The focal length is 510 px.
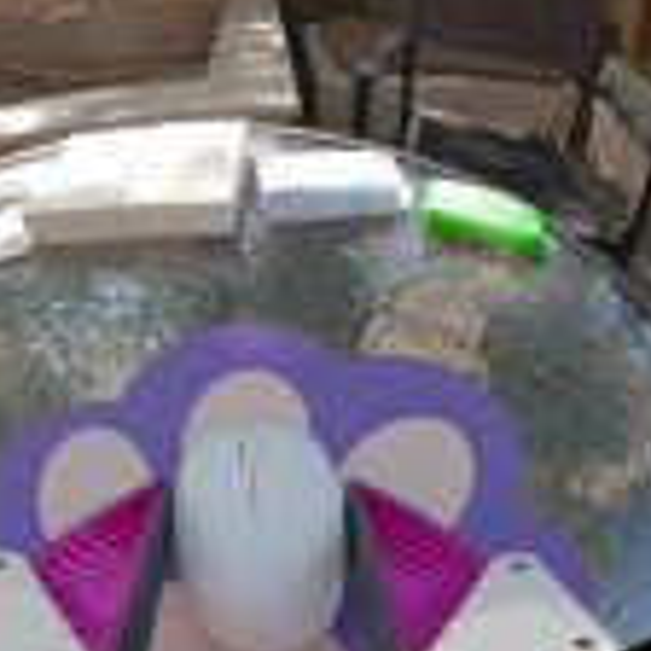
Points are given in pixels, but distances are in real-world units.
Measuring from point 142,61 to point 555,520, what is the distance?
311.5cm

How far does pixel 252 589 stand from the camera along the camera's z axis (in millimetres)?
135

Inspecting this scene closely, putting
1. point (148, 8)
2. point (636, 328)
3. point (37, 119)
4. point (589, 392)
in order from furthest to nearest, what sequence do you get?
point (148, 8) > point (37, 119) > point (636, 328) > point (589, 392)

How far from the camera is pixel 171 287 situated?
0.978ft

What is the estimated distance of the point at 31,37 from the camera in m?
2.316

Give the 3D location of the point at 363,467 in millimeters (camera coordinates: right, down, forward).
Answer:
(18, 64, 223)

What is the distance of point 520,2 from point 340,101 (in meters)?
1.030

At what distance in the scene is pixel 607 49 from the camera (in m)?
2.601

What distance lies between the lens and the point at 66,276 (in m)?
0.301

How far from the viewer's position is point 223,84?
48.06 inches

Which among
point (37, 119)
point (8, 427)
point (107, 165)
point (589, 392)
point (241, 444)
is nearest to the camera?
point (241, 444)

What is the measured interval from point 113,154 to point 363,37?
2.276 metres

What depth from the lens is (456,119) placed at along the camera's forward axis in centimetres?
120.3

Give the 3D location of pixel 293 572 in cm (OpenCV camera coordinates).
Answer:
(-0.7, 7.2, 13.5)

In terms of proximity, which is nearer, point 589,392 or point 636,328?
point 589,392

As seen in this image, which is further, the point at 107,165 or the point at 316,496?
the point at 107,165

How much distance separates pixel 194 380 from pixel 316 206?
160mm

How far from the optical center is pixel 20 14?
219.0 cm

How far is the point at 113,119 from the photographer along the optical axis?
1.084 metres

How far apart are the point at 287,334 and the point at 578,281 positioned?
0.203 metres

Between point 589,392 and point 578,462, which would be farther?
point 589,392

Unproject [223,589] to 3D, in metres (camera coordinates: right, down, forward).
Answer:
(-0.028, 0.081, 0.137)

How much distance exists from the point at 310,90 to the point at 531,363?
2.098 metres
